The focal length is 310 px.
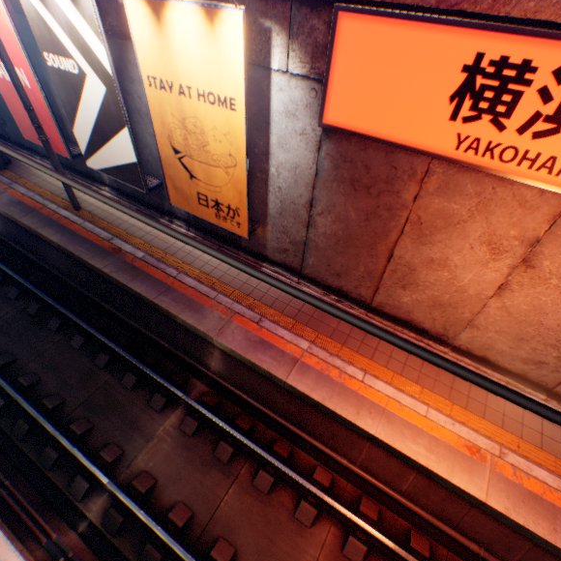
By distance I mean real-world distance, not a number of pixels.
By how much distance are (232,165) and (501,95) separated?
183 inches

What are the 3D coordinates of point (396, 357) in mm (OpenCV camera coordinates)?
(2672, 1786, 7193)

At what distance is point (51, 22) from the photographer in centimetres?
685

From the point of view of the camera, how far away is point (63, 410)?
7.12 m

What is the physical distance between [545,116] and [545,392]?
223 inches

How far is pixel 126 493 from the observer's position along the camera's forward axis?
229 inches

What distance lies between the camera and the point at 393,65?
4513mm

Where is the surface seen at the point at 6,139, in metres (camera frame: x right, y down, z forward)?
(-11.97, -6.13, 13.40)

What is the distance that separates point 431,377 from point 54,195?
517 inches

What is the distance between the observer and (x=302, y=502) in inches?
238

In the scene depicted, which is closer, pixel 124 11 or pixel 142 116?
pixel 124 11

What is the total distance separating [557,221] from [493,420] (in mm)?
4047

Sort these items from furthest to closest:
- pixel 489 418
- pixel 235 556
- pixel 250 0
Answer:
pixel 489 418, pixel 235 556, pixel 250 0

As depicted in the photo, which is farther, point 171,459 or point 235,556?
point 171,459

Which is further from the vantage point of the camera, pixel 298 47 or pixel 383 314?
pixel 383 314

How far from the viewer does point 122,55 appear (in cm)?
720

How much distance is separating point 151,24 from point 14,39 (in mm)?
5259

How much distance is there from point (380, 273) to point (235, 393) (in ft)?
15.1

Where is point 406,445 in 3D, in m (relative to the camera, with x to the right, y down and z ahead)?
(2.39, 3.14, 5.90)

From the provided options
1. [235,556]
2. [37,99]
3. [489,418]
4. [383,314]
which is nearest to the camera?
[235,556]

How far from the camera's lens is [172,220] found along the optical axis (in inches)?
397

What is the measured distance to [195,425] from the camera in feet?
22.8

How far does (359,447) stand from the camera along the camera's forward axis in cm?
648
